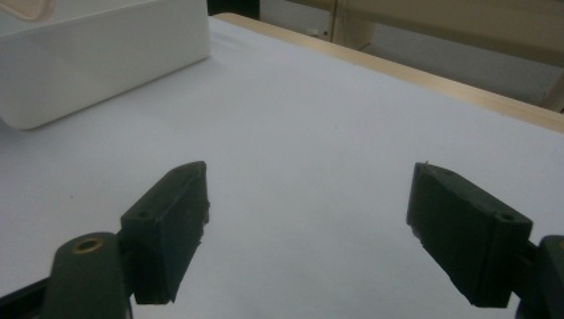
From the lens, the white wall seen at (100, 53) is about 311 millimetres away.
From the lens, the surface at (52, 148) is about 283 millimetres away.
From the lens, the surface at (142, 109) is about 333 millimetres away.
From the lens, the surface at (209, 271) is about 196 millimetres away.
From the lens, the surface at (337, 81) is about 388 millimetres away.
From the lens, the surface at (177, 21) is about 361 millimetres away.
